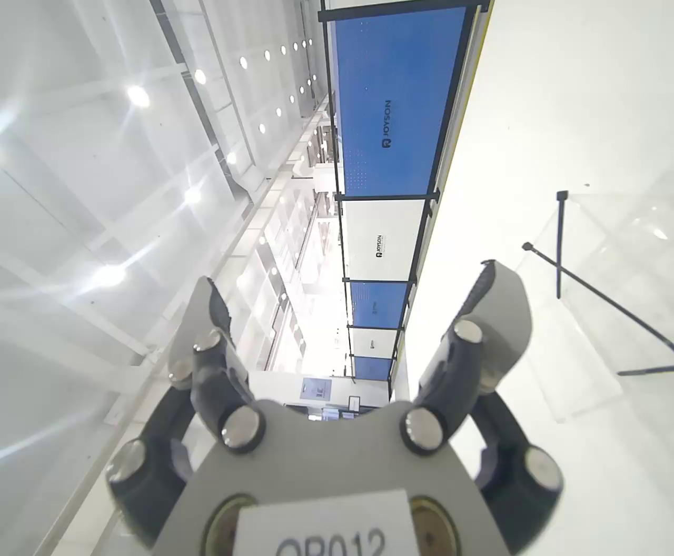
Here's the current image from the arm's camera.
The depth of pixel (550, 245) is 0.7 ft.
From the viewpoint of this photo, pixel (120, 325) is 7.7 ft away.
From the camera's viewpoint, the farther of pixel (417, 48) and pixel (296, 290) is pixel (296, 290).
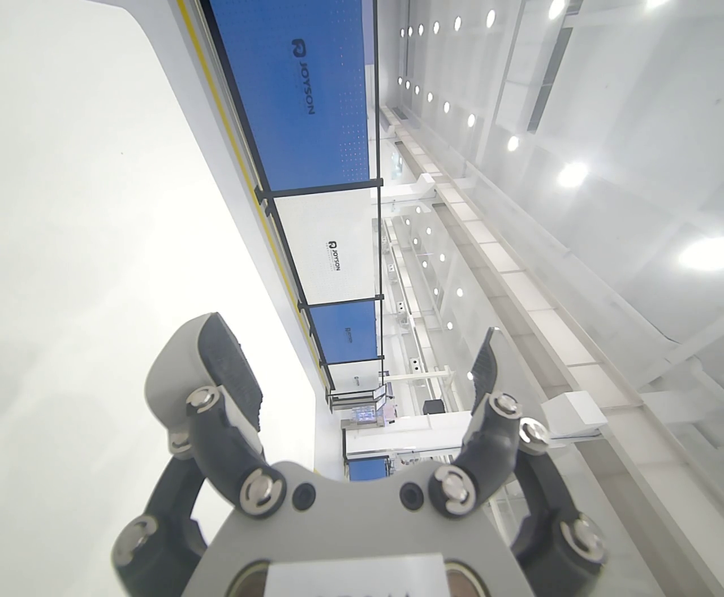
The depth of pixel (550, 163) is 9.8 ft.
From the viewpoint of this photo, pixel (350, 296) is 7.5 ft away.
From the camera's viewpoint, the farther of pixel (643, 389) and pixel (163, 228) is pixel (643, 389).
